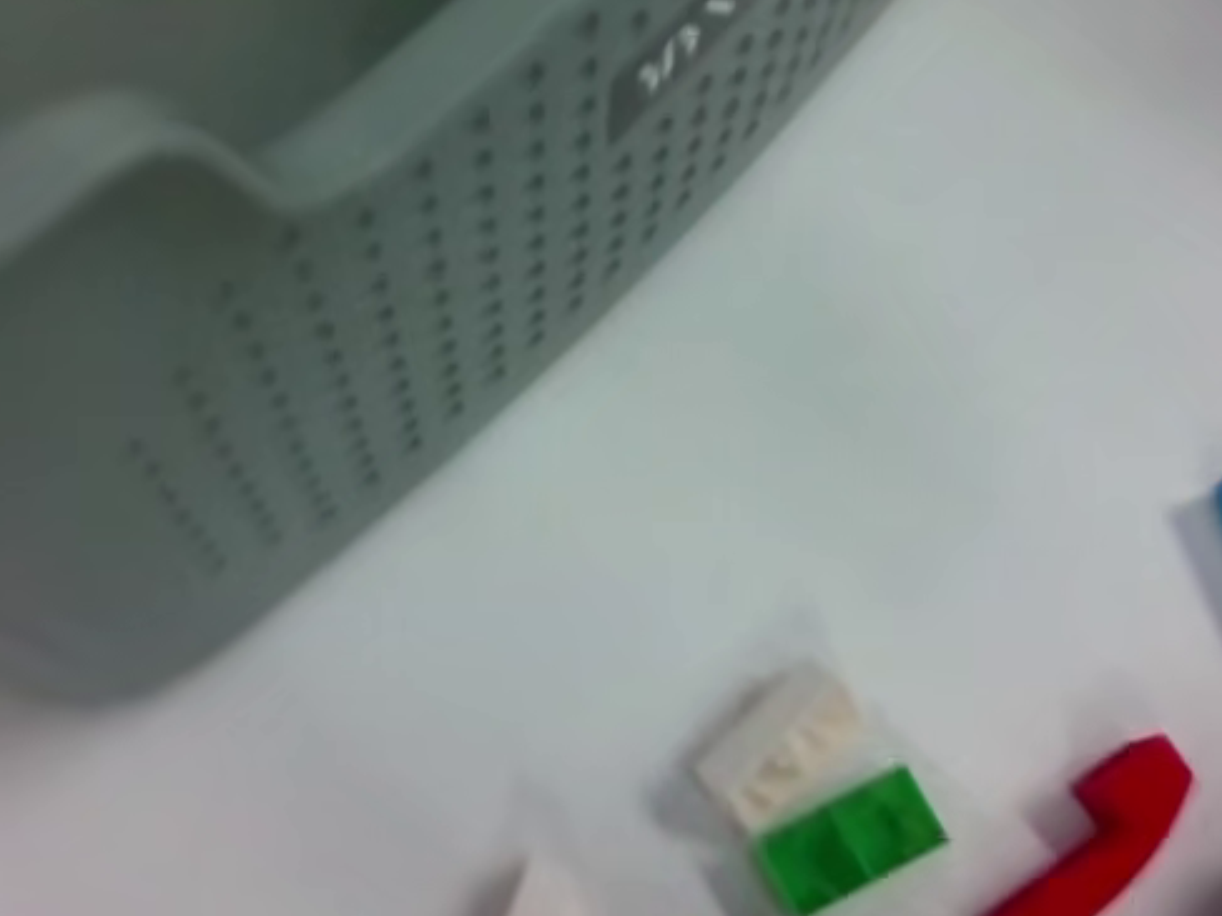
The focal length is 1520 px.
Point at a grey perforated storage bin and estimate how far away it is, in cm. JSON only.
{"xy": [43, 440], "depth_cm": 17.2}
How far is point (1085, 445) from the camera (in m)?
0.321
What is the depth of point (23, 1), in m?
0.360
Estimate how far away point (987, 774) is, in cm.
29.8
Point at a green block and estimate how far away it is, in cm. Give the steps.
Location: (869, 834)
Opposite edges: (771, 884), (926, 803)
Apparent size = √((926 − 771)² + (884 − 803)²) = 175 px
Physical size ≈ 3.3 cm
Depth = focal length × physical size / apparent size = 1520 × 3.3 / 175 = 28.7 cm
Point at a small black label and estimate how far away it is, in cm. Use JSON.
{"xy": [673, 56], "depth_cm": 23.8}
